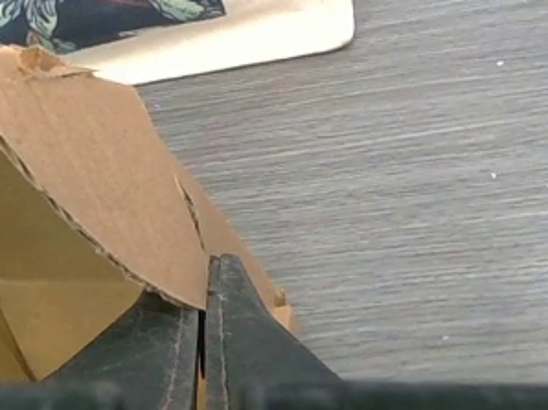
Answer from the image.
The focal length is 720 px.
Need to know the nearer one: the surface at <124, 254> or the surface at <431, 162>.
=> the surface at <124, 254>
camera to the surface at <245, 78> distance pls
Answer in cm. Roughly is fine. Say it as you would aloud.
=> thirty-four centimetres
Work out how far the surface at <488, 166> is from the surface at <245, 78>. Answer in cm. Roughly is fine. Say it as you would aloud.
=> twelve centimetres
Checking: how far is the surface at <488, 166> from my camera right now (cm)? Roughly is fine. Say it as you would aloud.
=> twenty-nine centimetres
